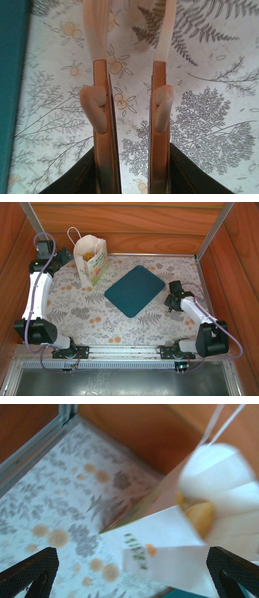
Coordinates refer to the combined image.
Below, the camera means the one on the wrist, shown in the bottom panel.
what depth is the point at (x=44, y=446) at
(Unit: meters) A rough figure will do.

Roughly 0.41 m from the viewpoint.

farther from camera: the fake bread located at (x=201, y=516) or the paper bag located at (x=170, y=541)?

The fake bread is further.

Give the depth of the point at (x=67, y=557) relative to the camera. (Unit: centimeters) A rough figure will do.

Somewhere near 35 cm.

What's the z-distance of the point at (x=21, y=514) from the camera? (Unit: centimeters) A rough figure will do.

Approximately 34 cm.

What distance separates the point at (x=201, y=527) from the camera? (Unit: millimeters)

Approximately 332 mm.

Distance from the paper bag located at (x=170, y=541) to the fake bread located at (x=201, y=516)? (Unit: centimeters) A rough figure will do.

16 cm

